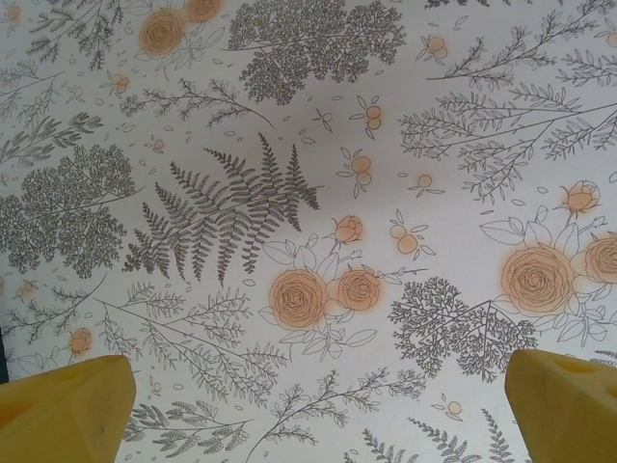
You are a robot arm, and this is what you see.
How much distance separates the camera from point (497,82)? Approximately 23.9 cm
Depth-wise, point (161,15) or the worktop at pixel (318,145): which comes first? The worktop at pixel (318,145)
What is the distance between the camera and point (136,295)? Approximately 27.9 cm
